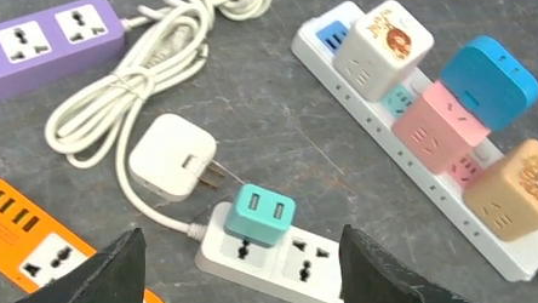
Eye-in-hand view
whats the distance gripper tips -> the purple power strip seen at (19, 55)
341 millimetres
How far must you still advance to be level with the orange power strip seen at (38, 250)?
109 millimetres
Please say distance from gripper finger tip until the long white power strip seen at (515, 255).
373 millimetres
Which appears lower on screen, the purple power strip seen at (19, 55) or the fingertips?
the fingertips
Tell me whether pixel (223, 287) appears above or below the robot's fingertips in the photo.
below
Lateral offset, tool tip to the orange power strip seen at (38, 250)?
142 millimetres to the left
